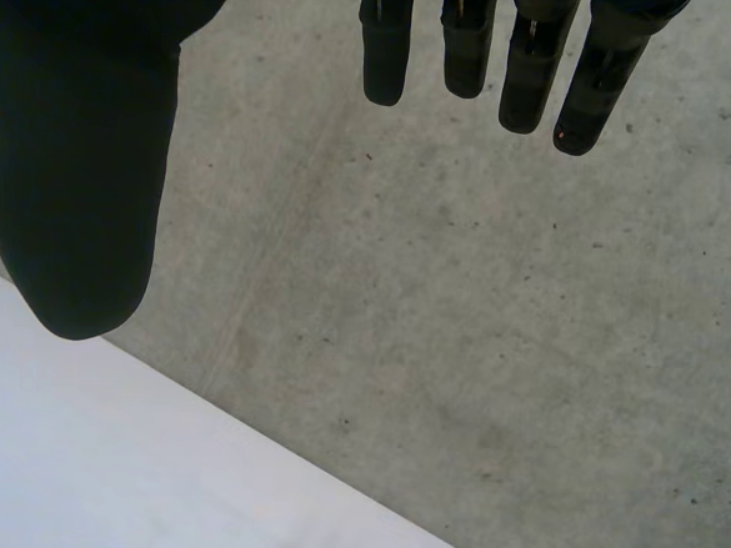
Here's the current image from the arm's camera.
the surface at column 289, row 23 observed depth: 69.4 cm.
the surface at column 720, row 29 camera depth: 58.0 cm.
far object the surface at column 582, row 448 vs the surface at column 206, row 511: The surface at column 582, row 448.
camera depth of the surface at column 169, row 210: 74.1 cm.
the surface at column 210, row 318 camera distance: 73.4 cm.
